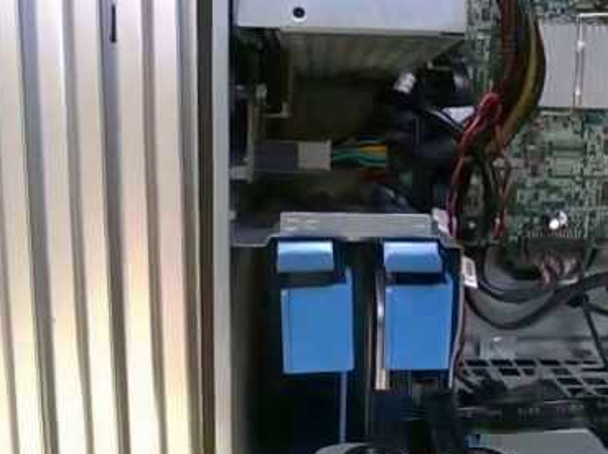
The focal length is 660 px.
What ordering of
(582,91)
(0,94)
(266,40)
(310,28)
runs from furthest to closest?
(0,94), (582,91), (266,40), (310,28)

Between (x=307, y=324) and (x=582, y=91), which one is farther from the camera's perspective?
(x=582, y=91)

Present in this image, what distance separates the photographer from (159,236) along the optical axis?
1.142ft

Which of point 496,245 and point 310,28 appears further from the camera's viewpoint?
point 496,245

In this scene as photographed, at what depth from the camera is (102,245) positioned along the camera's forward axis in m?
0.349

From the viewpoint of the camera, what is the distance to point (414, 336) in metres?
0.193

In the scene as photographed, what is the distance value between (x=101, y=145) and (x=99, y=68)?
0.128 feet

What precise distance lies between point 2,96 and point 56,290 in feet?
0.335

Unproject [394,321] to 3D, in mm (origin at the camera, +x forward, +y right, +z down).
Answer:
(192, 27, 28)

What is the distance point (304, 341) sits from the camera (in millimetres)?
193

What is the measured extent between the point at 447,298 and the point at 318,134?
14.8 cm

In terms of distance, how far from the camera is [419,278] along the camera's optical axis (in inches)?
7.58

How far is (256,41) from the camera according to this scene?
194 millimetres

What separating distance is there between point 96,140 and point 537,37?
0.221m

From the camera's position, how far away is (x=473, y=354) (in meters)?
0.344

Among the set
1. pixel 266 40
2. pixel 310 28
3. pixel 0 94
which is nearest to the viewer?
pixel 310 28

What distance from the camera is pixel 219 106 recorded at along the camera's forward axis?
17.2 centimetres

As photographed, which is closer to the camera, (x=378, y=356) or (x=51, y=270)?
(x=378, y=356)

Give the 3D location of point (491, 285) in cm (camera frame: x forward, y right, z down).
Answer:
(32.9, 9.6, 3.0)

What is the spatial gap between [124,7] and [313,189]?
0.153m

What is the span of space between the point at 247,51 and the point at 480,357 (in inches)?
8.65

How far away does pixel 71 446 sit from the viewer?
0.361 meters

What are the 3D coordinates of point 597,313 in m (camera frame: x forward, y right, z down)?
(0.345, 0.160, 0.047)
